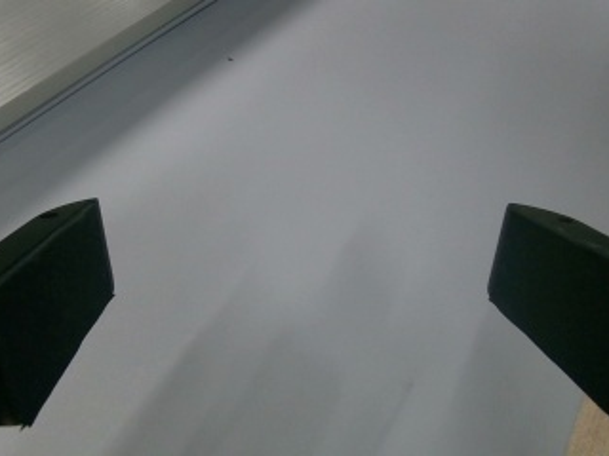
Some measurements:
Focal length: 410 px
viewer distance to point column 48, row 19: 20.1cm
viewer distance to point column 155, row 168: 17.3cm
viewer distance to point column 111, row 335: 13.3cm
viewer distance to point column 214, row 82: 20.6cm
viewer distance to point column 307, row 73: 21.4cm
viewer distance to point column 92, row 50: 19.0cm
